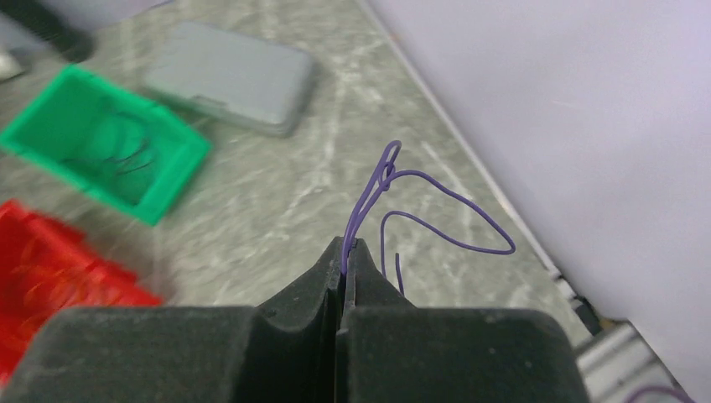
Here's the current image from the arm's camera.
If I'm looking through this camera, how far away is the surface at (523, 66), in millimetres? Roughly 380 millimetres.
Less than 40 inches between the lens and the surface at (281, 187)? Yes.
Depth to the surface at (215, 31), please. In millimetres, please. Roughly 485 millimetres.
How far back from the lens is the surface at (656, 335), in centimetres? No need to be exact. Roughly 39 centimetres.
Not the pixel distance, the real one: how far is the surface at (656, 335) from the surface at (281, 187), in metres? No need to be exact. Roughly 0.46 metres.
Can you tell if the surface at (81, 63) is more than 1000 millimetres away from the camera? No.
